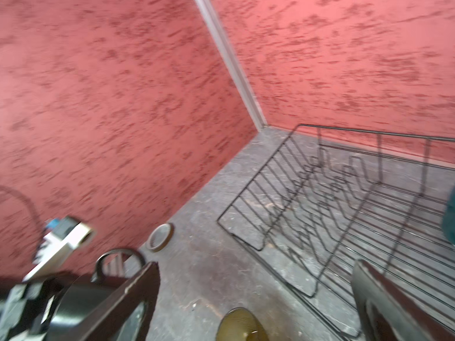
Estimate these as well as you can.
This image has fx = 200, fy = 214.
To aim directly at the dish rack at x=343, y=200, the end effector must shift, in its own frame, down.
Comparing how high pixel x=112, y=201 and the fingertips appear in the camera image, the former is higher.
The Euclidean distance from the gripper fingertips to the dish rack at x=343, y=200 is 423 mm.
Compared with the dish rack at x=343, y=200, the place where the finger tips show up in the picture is lower.
